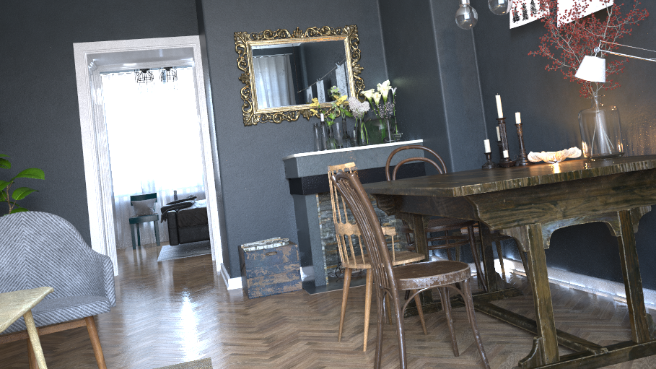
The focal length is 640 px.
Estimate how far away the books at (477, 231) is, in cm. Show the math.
Endpoints: (461, 233), (496, 232)
Physical size ≈ 23.3 cm
Size in pixels = √((496 − 461)² + (233 − 232)²) = 35 px
Depth = focal length × physical size ÷ size in pixels = 640 × 23.3 ÷ 35 = 426.1 cm
